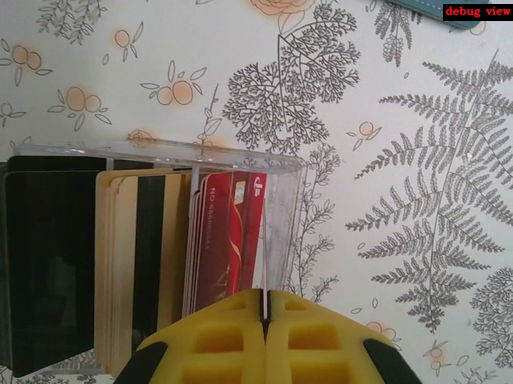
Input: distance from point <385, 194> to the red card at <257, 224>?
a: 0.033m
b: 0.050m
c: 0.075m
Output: c: 0.075m
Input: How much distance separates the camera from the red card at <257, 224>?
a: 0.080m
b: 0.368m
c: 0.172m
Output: c: 0.172m
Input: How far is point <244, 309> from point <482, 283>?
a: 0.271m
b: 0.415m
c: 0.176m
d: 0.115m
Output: c: 0.176m
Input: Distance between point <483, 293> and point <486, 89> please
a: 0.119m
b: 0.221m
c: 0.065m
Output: a: 0.119m
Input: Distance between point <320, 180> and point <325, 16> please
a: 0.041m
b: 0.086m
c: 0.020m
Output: b: 0.086m
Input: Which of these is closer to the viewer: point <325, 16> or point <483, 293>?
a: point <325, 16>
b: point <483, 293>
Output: a: point <325, 16>
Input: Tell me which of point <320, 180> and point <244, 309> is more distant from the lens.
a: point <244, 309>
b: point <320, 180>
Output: b: point <320, 180>
